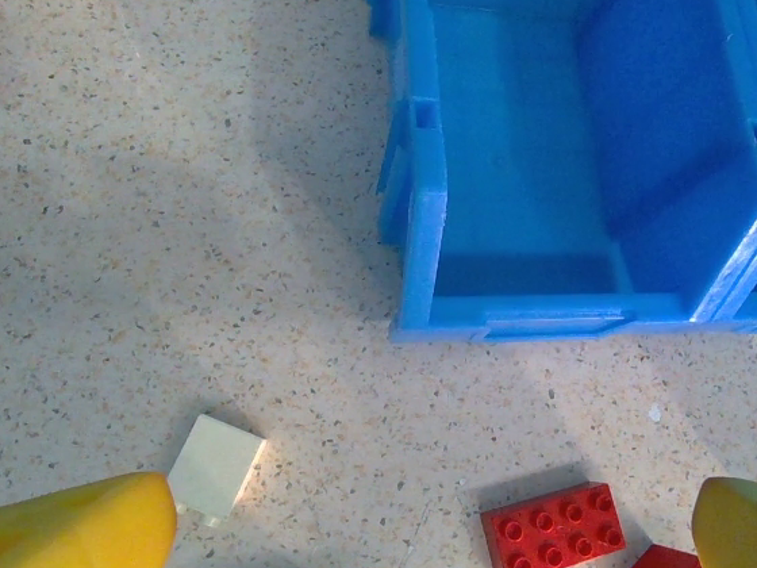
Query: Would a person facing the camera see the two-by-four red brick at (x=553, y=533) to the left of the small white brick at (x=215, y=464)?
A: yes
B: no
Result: A
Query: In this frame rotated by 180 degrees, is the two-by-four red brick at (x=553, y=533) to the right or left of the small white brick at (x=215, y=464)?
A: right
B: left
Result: B
